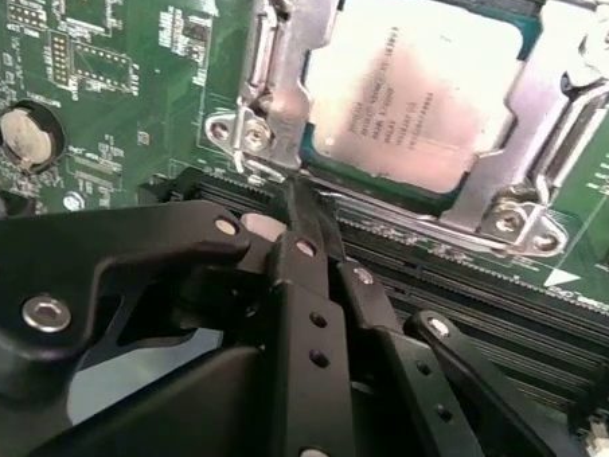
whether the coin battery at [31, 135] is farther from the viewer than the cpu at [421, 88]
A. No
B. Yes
B
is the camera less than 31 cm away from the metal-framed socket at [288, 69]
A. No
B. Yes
B
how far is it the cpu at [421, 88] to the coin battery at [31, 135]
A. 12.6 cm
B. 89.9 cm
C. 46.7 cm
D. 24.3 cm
A
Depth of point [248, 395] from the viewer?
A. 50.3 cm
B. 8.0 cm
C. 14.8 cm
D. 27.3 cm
B
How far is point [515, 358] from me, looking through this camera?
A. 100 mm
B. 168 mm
B
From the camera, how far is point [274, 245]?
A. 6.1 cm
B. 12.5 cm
B
